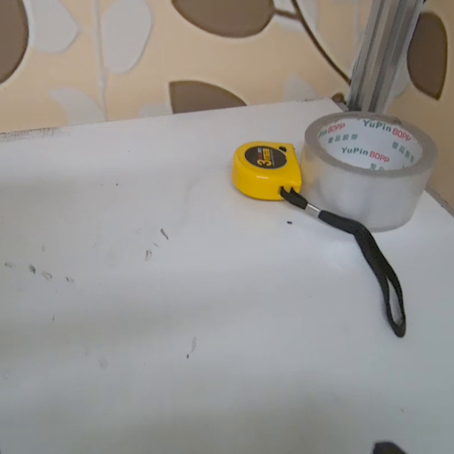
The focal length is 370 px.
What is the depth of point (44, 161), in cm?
36.5
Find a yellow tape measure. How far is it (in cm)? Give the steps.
Pixel: (267, 172)
Endpoints: (232, 171), (301, 171)
Apparent size = 301 - 232 = 69 px
Physical size ~ 5.5 cm
Depth = focal length * physical size / apparent size = 370 * 5.5 / 69 = 29.5 cm
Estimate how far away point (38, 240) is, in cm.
28.2
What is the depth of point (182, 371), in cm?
20.1
